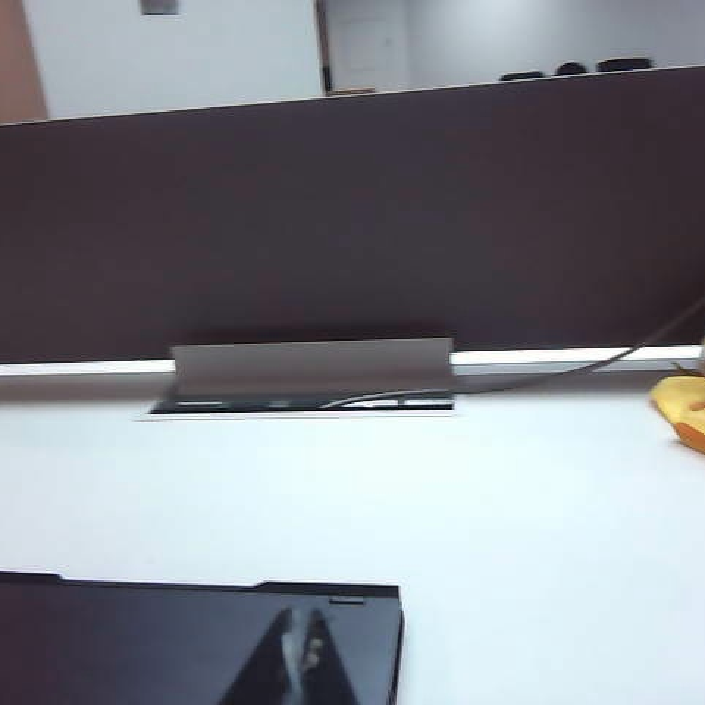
Align with the lid at (102, 641): left or right? Tell me briefly.
=> Pretty sure it's left.
distance camera the lid at (102, 641)
Report lengths in cm. Tell me briefly.
=> I'd say 43.3cm.
What vertical correction in the tool frame aligns the tool tip with the lid at (102, 641) (cm)? Tell me briefly.
=> Looks like 30.5cm down.
